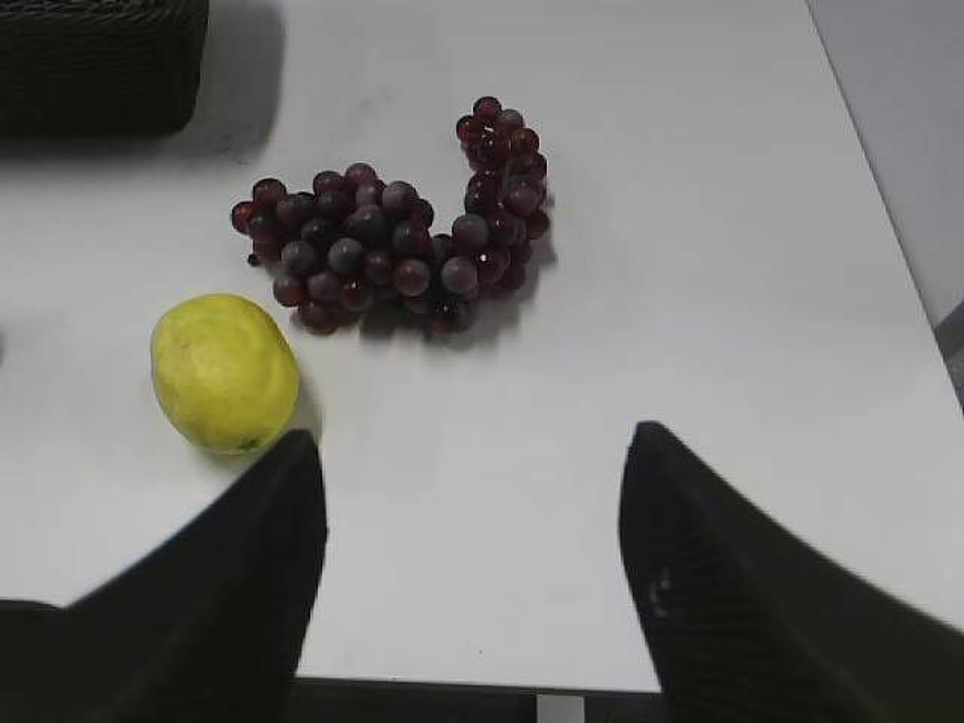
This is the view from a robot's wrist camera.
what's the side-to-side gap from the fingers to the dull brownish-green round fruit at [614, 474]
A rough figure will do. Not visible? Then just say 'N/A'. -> N/A
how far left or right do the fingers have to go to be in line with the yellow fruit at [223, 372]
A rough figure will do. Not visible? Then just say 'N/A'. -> left by 11 cm
